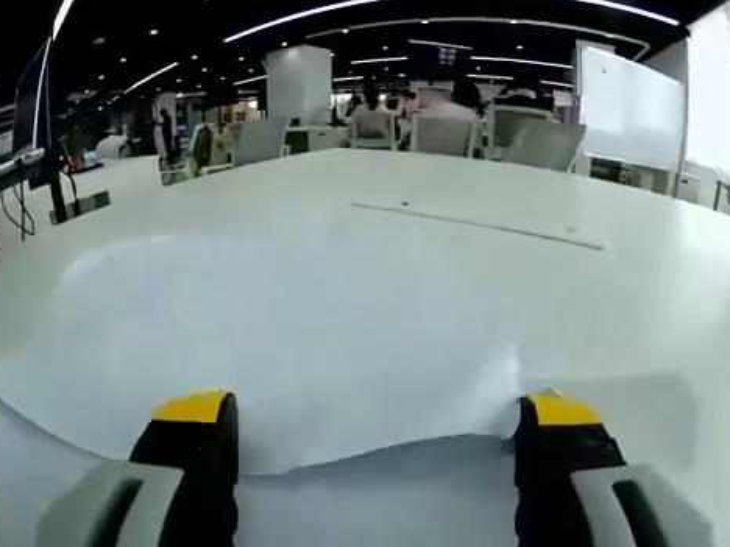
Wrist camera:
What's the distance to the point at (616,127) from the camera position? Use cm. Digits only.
123.3

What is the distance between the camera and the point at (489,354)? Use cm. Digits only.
15.2

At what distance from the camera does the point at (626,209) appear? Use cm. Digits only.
41.7

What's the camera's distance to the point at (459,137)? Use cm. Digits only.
203.8

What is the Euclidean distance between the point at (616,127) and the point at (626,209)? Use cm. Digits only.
138.3

